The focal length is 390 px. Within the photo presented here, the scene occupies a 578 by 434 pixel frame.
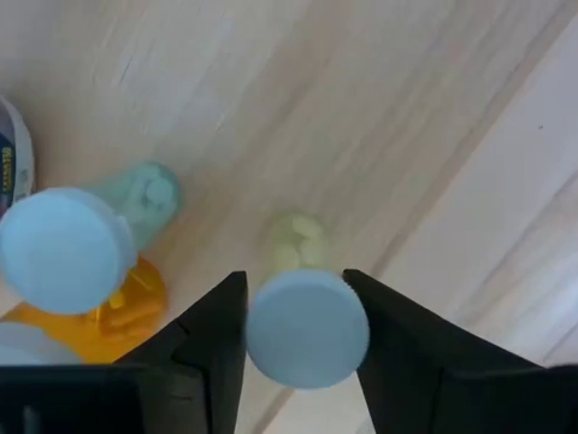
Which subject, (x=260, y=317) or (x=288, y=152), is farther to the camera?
(x=288, y=152)

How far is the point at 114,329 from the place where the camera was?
0.137 meters

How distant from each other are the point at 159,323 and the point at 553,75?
190 mm

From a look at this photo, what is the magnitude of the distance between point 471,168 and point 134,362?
0.168 metres

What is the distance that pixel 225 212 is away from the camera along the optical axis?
135mm

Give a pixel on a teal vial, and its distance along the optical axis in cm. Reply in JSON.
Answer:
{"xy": [148, 192], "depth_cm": 12.0}

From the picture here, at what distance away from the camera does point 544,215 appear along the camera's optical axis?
188 millimetres

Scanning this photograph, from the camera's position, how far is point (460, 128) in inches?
6.93

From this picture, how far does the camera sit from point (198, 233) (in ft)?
0.448

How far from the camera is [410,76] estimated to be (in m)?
0.126

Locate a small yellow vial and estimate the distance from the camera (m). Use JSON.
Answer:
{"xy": [289, 241], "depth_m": 0.137}

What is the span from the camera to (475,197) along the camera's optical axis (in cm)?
18.5

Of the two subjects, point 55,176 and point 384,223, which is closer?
point 55,176

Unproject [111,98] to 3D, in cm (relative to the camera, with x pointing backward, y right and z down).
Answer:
(-12.3, -5.8, -3.9)

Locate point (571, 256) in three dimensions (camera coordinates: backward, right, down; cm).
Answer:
(-19.4, 13.3, 1.9)

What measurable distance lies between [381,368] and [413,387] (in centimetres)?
1.3

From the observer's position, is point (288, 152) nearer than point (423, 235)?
Yes

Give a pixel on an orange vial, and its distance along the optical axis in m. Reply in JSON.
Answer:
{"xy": [116, 316], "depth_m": 0.135}

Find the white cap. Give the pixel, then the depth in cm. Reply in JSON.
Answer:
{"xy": [308, 328], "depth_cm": 8.4}

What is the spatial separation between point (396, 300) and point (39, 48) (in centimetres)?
12.9

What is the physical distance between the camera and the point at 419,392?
6.6 cm
